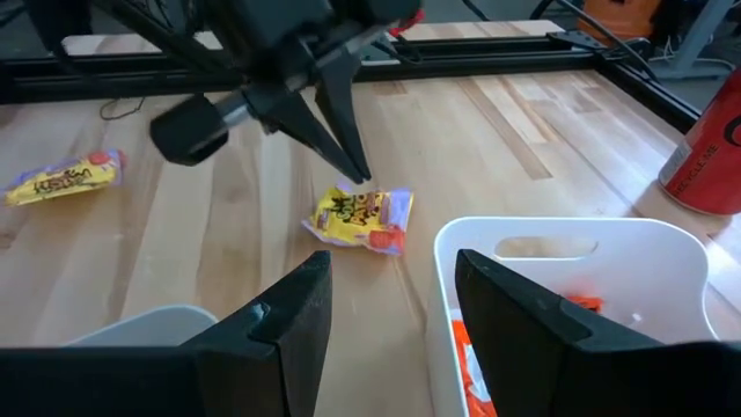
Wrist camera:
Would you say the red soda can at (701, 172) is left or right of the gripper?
right
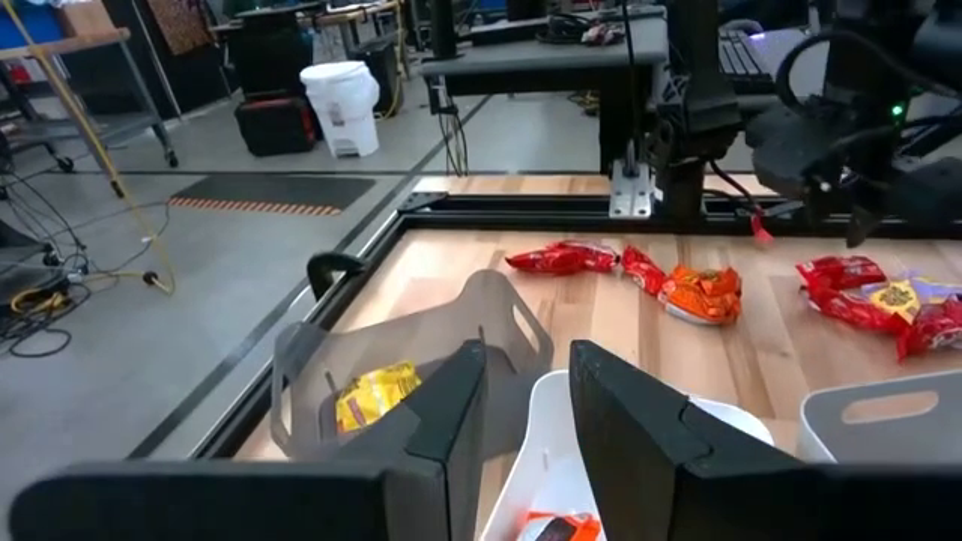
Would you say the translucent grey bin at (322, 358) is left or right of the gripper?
left
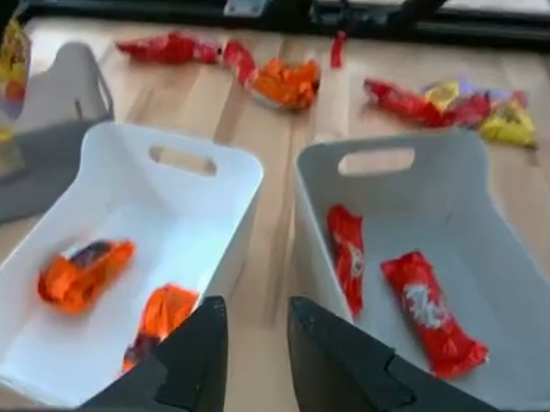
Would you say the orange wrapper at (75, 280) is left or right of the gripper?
left
